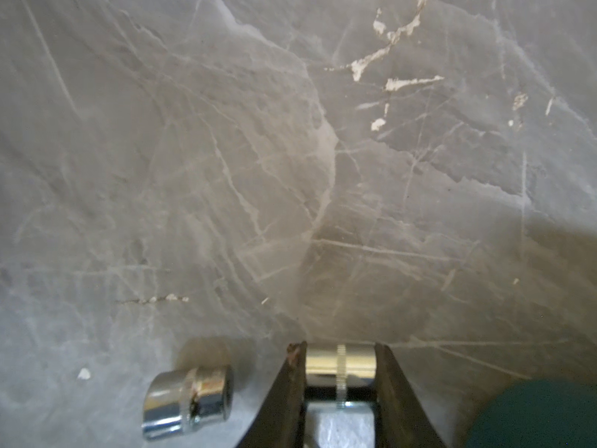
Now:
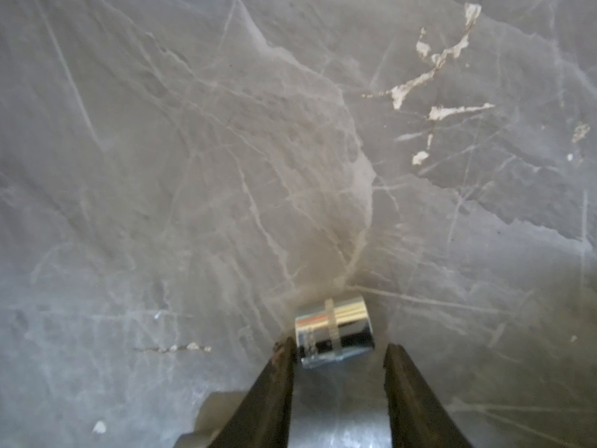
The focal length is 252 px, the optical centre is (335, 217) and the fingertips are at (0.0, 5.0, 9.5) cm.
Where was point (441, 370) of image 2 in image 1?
[399, 312]
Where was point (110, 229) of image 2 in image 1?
[90, 191]
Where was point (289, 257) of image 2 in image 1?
[260, 215]
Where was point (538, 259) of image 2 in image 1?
[484, 213]
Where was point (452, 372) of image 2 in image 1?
[410, 313]
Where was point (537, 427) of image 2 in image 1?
[485, 359]
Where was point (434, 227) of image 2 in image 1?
[391, 185]
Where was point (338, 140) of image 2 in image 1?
[303, 109]
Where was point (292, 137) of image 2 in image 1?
[260, 106]
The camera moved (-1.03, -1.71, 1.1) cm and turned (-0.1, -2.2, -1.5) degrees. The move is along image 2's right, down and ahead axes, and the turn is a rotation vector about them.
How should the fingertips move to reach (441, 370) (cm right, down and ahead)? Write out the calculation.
Same point in image 1: (399, 312)
Lens distortion: small
With the camera's turn undone = (399, 312) rotated by (0.1, 2.2, 1.5) degrees = (407, 314)
Shift in y = 314 - 370 = -56 px
Pixels from centre = 314 - 217 = 97 px
Depth = (focal length * move down - pixels from centre * move ahead) / shift = (252 * (-1.71) - 97 * 1.1) / (-56) = (-430.92 - 106.7) / (-56) = -537.62 / (-56) = 9.6 cm
Right of the camera ≈ 4.0 cm
Down from the camera ≈ 5.5 cm
Offset = (right, down, depth) - fingertips = (4.0, 5.5, 9.6) - (0.0, 5.0, 9.5) = (4.0, 0.5, 0.1) cm
Between the fingers? maybe
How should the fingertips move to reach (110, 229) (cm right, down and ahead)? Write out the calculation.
Same point in image 1: (90, 191)
Lens distortion: small, but non-square pixels can throw off triangulation
Depth by eye ≈ 9.8 cm
Right of the camera = (x - centre x) * depth / focal length = (110 - 335) * 9.8 / 252 = -8.8 cm
Down from the camera = (y - centre y) * depth / focal length = (229 - 217) * 9.8 / 252 = 0.5 cm
Offset = (right, down, depth) - fingertips = (-8.8, 0.5, 9.8) - (0.0, 5.0, 9.5) = (-8.8, -4.5, 0.3) cm
Between the fingers? no
